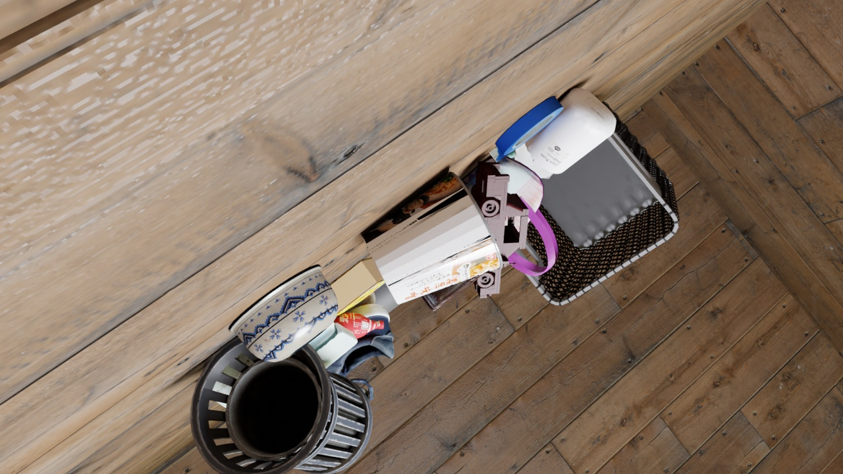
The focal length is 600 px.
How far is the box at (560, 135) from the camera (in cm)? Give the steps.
Opposite edges: (601, 101), (536, 174)
Real span ≈ 13.2 cm
Apparent span = √((601 − 536)² + (174 − 101)²) = 98 px
Distance = focal length × real span / apparent span = 600 × 13.2 / 98 = 80.8 cm
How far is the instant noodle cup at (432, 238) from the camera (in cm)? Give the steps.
Opposite edges: (379, 271), (483, 217)
Real span ≈ 13.2 cm
Apparent span = √((483 − 379)² + (271 − 217)²) = 117 px
Distance = focal length × real span / apparent span = 600 × 13.2 / 117 = 67.7 cm
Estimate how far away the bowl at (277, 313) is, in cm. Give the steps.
Opposite edges: (246, 347), (330, 285)
Real span ≈ 11.2 cm
Apparent span = √((330 − 246)² + (347 − 285)²) = 104 px
Distance = focal length × real span / apparent span = 600 × 11.2 / 104 = 64.6 cm
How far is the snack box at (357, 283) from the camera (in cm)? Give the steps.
Opposite edges: (337, 314), (383, 280)
Real span ≈ 8.8 cm
Apparent span = √((383 − 337)² + (314 − 280)²) = 57 px
Distance = focal length × real span / apparent span = 600 × 8.8 / 57 = 92.6 cm
